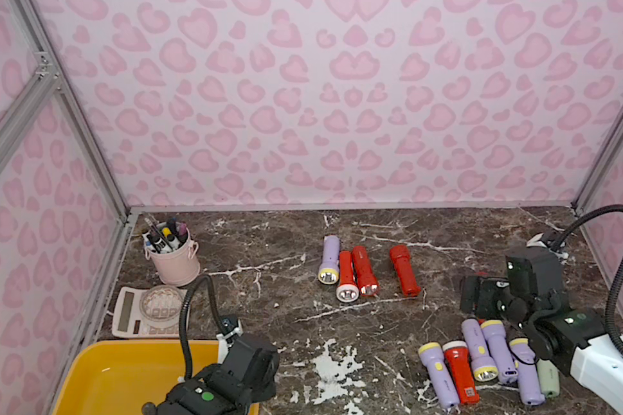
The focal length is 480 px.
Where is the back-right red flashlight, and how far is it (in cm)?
(399, 254), 109.9 cm
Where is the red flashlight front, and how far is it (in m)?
(460, 363), 0.929 m
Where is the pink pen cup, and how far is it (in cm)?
(178, 267), 105.6 cm
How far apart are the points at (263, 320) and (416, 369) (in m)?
0.334
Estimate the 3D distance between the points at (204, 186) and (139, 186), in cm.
16.3
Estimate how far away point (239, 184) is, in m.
1.214
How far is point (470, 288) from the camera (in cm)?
77.3
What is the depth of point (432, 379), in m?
0.917
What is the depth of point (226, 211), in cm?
123.1
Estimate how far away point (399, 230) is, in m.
1.184
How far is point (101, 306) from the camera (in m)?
1.073
